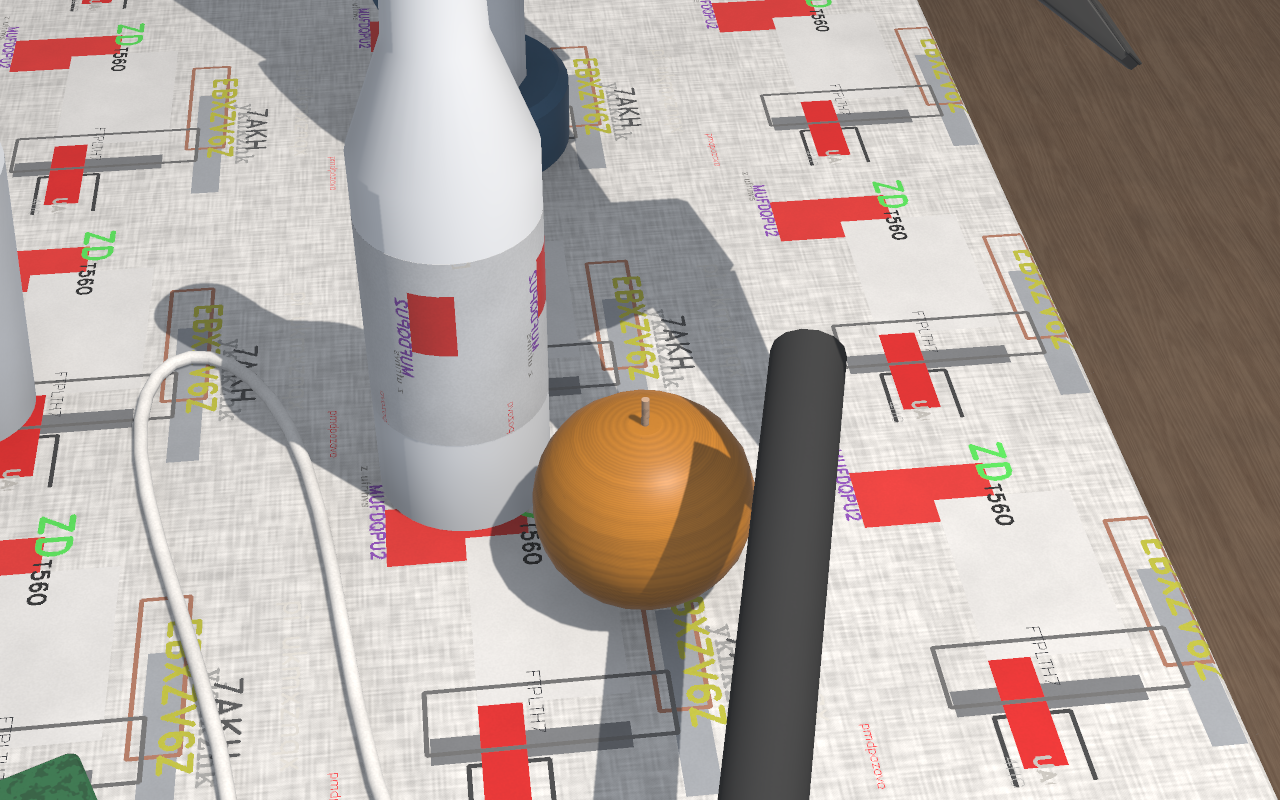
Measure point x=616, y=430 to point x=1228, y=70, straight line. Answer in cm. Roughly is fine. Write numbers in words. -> two hundred centimetres
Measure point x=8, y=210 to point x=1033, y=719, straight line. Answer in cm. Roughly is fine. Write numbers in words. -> thirty-seven centimetres
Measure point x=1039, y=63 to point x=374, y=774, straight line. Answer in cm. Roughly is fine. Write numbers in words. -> two hundred centimetres
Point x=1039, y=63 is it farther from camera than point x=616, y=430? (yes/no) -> yes
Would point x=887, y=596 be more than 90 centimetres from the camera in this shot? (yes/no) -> no
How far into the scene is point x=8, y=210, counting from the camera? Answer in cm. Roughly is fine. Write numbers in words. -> sixty-three centimetres
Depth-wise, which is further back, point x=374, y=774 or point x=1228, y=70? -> point x=1228, y=70
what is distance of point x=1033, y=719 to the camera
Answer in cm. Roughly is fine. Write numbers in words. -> fifty-nine centimetres
